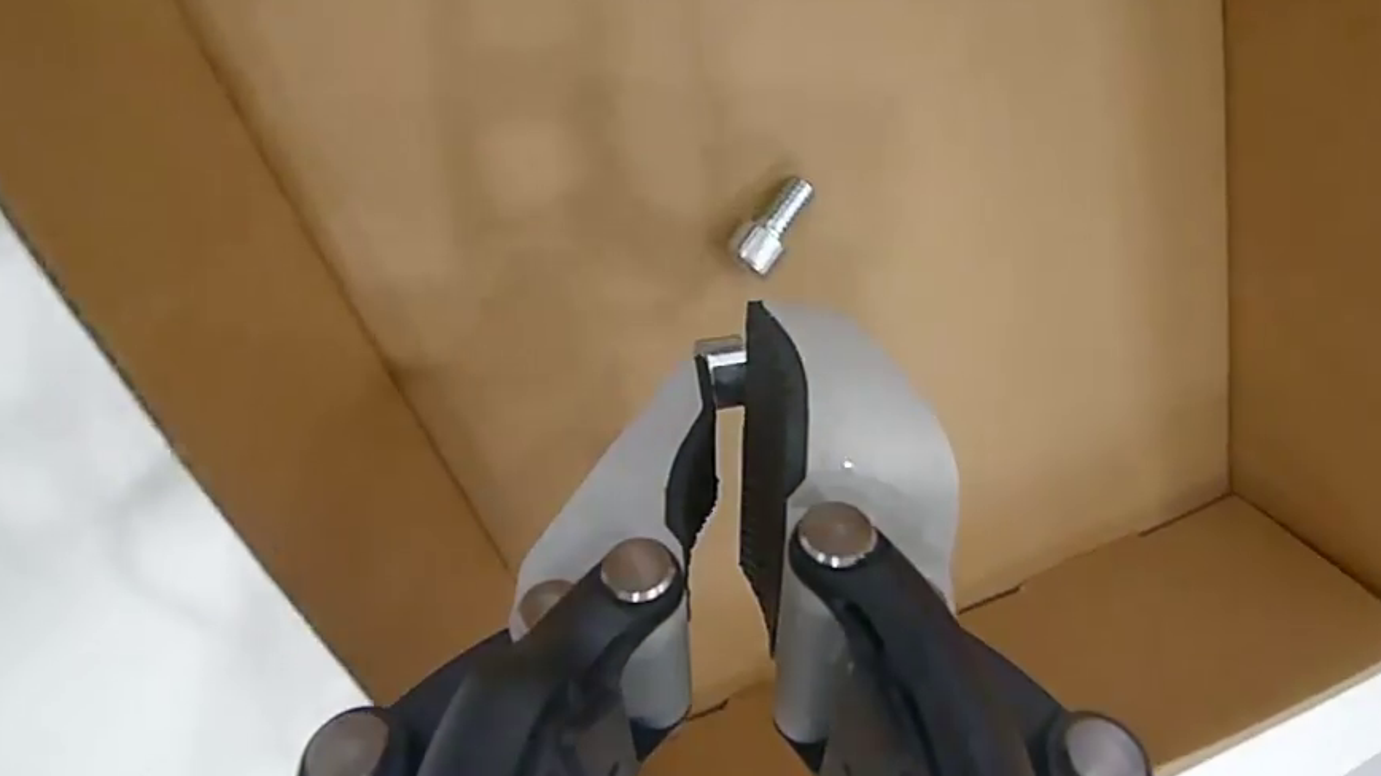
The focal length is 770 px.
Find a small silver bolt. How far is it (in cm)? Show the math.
Location: (756, 244)
Edges: (742, 263), (813, 190)
Size in the image = sqrt((813 - 742)**2 + (263 - 190)**2) = 102 px
Actual size ~ 2.2 cm
Depth = focal length * actual size / size in the image = 770 * 2.2 / 102 = 16.6 cm
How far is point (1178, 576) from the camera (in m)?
0.212
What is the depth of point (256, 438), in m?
0.116
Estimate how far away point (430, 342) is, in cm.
16.1
